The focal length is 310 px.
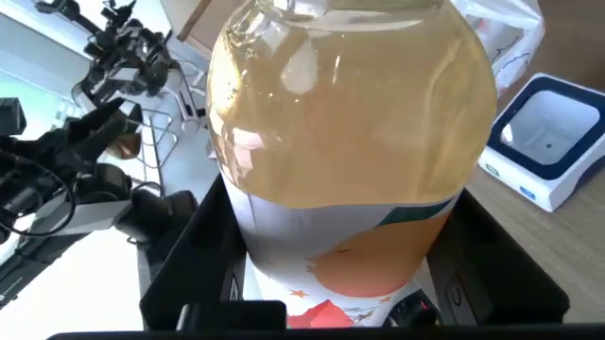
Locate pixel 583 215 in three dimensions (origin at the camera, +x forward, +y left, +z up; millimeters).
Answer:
(310, -285, -48)

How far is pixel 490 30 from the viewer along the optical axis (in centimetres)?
43.2

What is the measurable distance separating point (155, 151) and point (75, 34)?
4.546 feet

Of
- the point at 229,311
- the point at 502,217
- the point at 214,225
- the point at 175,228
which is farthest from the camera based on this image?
the point at 175,228

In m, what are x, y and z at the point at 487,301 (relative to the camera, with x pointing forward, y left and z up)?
(0.069, -0.042, -0.030)

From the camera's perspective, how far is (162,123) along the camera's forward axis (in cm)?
331.7

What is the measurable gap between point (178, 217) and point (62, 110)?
326.6 cm

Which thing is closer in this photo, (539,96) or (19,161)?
(539,96)

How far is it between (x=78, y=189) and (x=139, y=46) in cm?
138.1

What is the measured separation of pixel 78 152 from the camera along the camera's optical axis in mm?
426

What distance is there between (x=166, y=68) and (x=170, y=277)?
1745 mm

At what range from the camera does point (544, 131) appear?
1.003 feet

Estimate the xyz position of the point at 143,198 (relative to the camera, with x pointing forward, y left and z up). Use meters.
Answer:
(0.531, 0.274, -0.052)

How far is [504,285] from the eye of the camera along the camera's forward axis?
0.071m

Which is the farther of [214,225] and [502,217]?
[502,217]

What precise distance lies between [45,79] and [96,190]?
3377 millimetres

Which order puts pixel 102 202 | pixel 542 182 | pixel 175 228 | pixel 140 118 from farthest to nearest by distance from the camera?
pixel 140 118 > pixel 175 228 > pixel 102 202 > pixel 542 182

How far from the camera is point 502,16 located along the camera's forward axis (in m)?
0.356

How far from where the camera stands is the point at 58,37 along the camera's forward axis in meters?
2.954

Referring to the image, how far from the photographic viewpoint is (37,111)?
2.828 metres

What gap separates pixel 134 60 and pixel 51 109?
7.219ft

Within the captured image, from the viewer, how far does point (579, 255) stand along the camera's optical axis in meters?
0.301

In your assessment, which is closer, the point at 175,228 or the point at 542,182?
the point at 542,182
